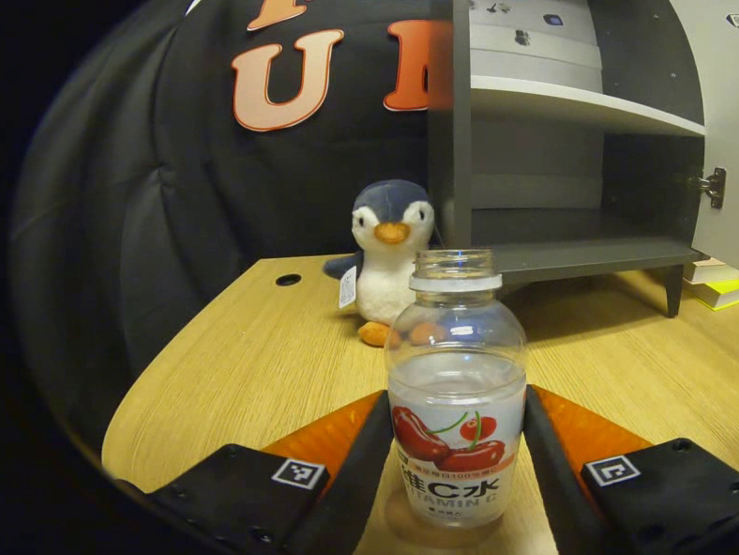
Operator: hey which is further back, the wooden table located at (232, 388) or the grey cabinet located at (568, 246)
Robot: the wooden table
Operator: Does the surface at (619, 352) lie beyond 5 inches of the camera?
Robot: yes
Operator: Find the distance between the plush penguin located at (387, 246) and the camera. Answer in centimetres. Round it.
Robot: 33 centimetres
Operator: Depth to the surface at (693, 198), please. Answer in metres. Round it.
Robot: 0.20 metres
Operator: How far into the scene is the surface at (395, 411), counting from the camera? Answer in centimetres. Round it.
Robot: 12 centimetres
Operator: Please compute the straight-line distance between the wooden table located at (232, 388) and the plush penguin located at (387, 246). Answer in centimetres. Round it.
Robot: 28 centimetres
